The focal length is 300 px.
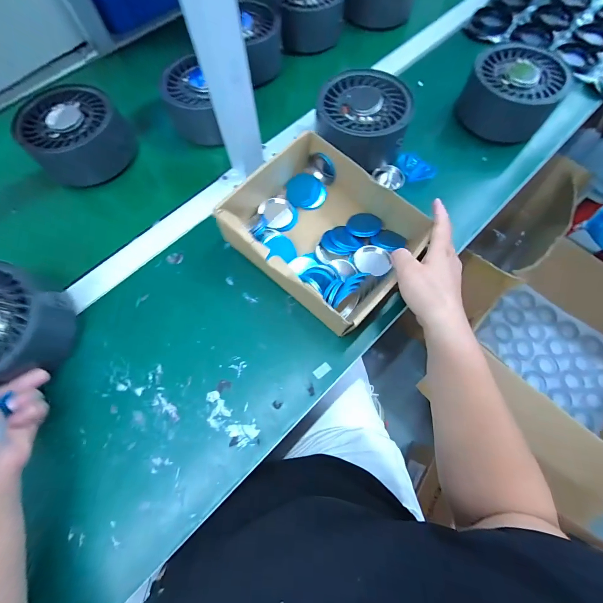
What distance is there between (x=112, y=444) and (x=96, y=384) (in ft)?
0.241

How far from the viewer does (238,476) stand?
32.5 cm

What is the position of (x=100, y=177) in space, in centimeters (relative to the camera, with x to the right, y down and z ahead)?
(-31.7, -19.5, 47.6)

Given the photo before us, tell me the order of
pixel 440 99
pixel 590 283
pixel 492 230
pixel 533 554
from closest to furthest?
pixel 533 554 < pixel 440 99 < pixel 492 230 < pixel 590 283

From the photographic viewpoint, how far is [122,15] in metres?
0.587

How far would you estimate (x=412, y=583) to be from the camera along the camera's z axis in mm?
178

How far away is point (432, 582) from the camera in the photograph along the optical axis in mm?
173

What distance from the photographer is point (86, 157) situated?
43.9 centimetres

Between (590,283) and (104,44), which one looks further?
(590,283)

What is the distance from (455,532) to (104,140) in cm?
58.7

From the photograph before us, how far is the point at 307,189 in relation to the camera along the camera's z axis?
1.399ft

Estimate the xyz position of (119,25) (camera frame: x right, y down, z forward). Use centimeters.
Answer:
(-35.7, -54.3, 59.3)

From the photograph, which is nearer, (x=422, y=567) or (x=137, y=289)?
(x=422, y=567)

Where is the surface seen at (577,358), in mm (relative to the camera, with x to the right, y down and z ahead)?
(989, 205, 1078)

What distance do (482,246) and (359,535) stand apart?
1147 millimetres

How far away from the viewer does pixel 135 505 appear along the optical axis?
0.320m

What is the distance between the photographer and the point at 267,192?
0.410m

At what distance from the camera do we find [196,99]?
45.6cm

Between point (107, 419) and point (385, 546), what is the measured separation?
31.7 centimetres

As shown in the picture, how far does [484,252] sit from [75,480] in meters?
1.251

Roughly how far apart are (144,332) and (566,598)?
0.420 metres

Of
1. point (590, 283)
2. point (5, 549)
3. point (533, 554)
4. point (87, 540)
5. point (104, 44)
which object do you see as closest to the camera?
point (533, 554)
